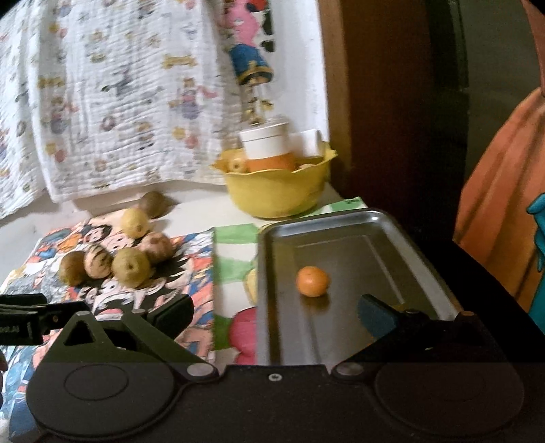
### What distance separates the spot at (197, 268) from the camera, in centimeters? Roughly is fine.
It's about 32 centimeters away.

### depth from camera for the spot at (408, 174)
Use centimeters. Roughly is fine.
Maybe 46 centimeters.

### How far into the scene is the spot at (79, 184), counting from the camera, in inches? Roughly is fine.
Roughly 16 inches from the viewpoint.

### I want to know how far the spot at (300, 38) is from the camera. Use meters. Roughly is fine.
Its depth is about 0.41 meters.

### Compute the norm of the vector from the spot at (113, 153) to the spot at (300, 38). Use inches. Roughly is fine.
Looks like 18 inches.

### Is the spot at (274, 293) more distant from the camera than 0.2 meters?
yes

